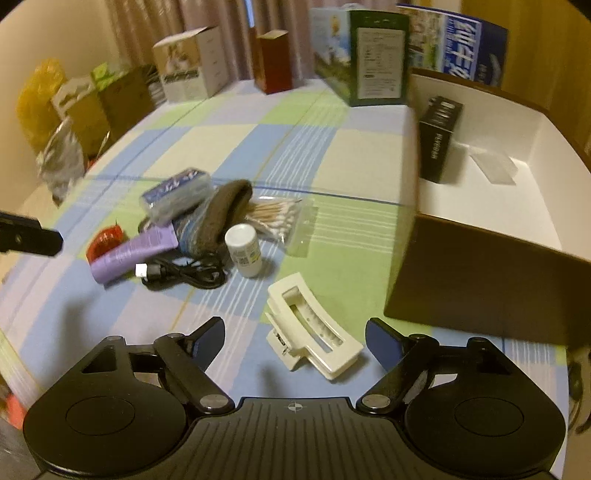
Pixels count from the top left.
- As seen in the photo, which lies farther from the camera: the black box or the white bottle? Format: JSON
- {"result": "black box"}
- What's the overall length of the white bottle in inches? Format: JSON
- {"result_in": 2.0}
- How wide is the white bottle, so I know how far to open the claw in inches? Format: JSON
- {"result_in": 1.0}
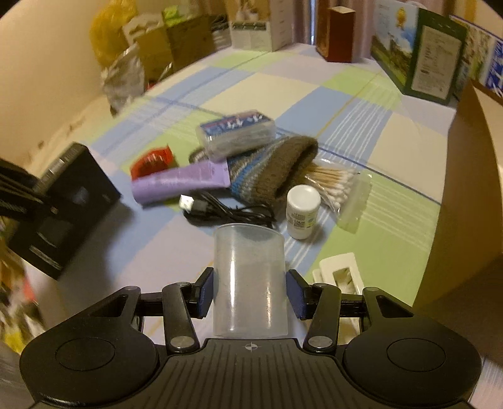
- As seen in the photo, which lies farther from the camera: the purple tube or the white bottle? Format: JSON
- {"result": "purple tube"}
